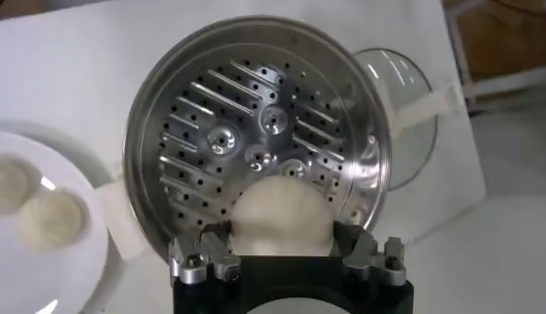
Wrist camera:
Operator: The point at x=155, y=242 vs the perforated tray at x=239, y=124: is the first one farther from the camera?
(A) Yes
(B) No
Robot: (B)
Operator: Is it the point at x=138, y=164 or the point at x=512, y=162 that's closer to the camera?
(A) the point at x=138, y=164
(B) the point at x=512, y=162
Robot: (A)
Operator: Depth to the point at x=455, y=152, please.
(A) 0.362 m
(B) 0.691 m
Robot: (B)
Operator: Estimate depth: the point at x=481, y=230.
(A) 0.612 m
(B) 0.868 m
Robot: (A)
